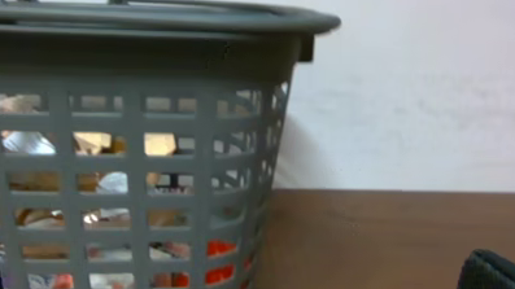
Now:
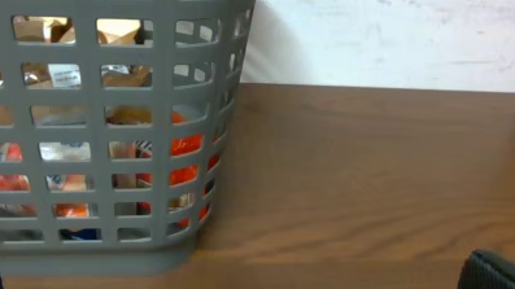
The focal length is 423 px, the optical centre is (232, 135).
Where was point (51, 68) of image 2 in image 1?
[105, 211]
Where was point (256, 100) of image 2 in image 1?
[282, 206]
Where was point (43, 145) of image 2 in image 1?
[93, 276]
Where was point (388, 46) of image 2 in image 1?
[409, 151]
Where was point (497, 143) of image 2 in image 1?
out of view
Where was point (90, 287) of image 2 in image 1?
out of view
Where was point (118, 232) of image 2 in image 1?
out of view
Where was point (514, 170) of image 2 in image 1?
out of view
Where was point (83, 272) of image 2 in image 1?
out of view
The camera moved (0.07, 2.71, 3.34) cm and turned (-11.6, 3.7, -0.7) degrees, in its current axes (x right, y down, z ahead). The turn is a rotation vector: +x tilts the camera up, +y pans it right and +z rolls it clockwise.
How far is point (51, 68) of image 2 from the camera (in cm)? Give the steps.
In image 1: (105, 211)
Lens distortion: small
Without the rotation = (105, 211) rotated by (11.6, -3.7, 0.7) degrees = (76, 123)
Parallax in y = 123 - 68 = 55 px
Pixels from centre = 123 - 135 = -12 px
Depth = (focal length × move down - pixels from centre × move ahead) / parallax = (423 × 2.71 - (-12) × 3.34) / 55 = (1146.33 - (-40.08)) / 55 = 1186.41 / 55 = 21.6 cm
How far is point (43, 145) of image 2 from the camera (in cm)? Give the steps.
In image 1: (93, 276)
Lens distortion: small
Without the rotation = (93, 276) rotated by (11.6, -3.7, 0.7) degrees = (68, 186)
Parallax in y = 186 - 145 = 41 px
Pixels from centre = 186 - 135 = 51 px
Depth = (focal length × move down - pixels from centre × move ahead) / parallax = (423 × 2.71 - 51 × 3.34) / 41 = (1146.33 - 170.34) / 41 = 975.99 / 41 = 23.8 cm
